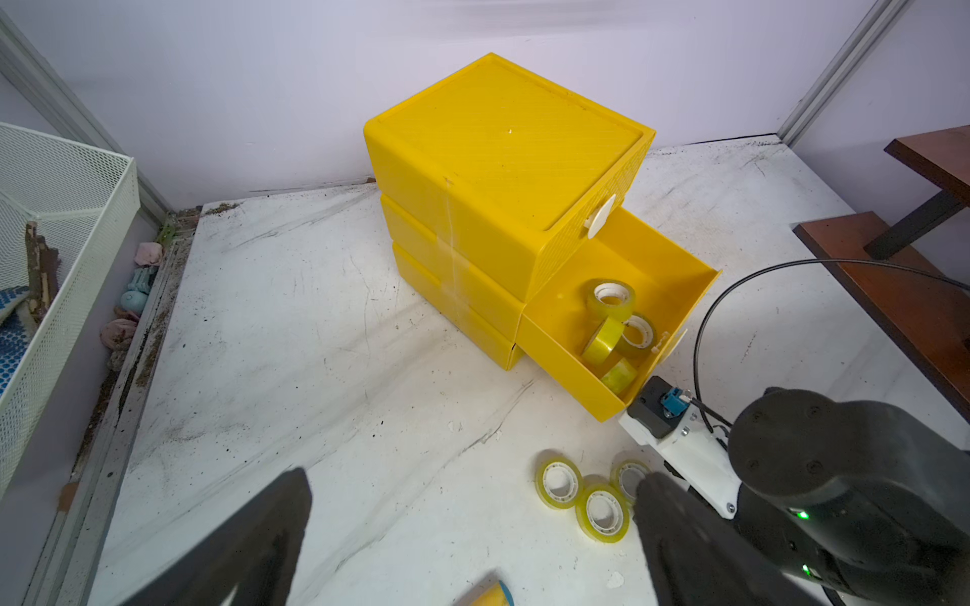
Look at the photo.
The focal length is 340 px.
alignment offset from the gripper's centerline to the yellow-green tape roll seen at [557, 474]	9 cm right, 24 cm down
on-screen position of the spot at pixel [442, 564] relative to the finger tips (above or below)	below
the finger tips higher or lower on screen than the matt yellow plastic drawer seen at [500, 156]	lower
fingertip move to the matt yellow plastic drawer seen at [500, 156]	2 cm right, 6 cm up, 25 cm forward
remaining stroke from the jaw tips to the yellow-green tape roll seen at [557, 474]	19 cm
